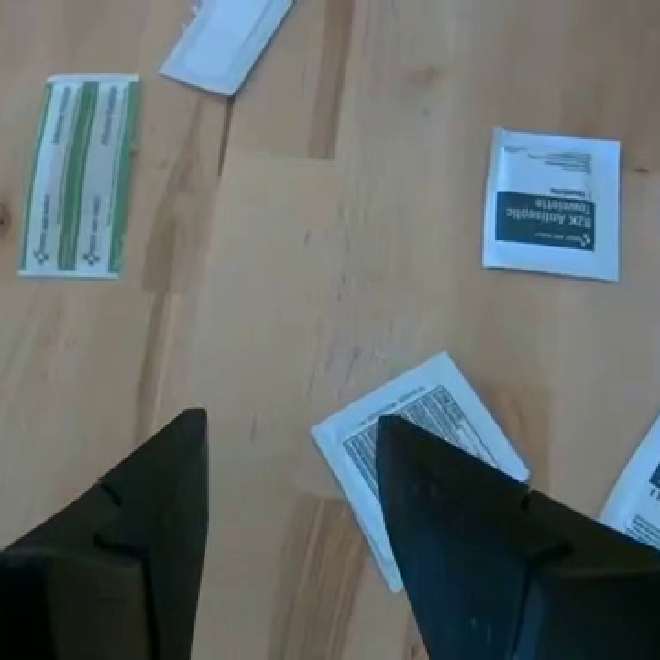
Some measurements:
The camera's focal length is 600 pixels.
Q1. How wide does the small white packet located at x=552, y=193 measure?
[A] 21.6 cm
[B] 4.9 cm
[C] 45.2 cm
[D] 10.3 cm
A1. [B] 4.9 cm

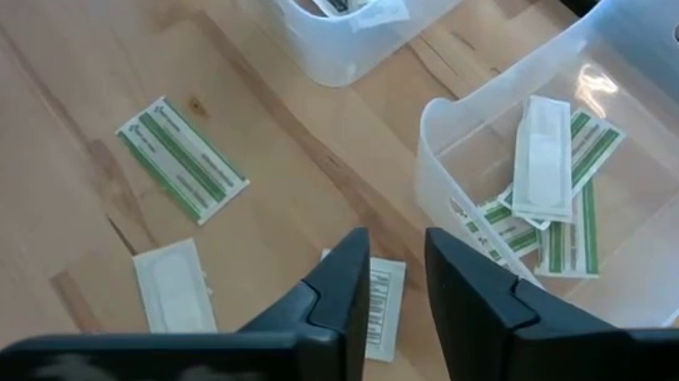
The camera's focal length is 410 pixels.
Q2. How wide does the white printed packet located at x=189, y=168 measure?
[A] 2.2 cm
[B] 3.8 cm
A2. [B] 3.8 cm

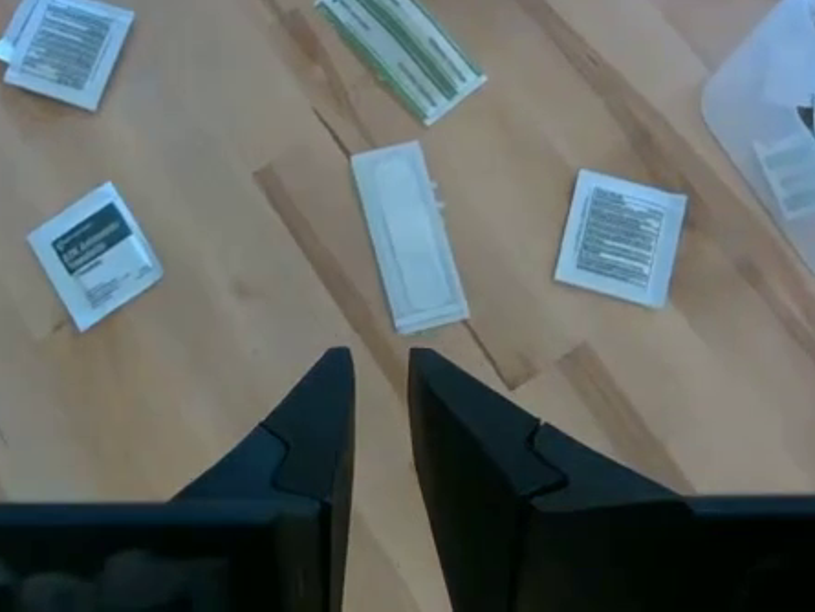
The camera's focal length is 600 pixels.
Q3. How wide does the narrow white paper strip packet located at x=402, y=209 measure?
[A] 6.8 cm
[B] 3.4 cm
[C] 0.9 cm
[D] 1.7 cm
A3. [B] 3.4 cm

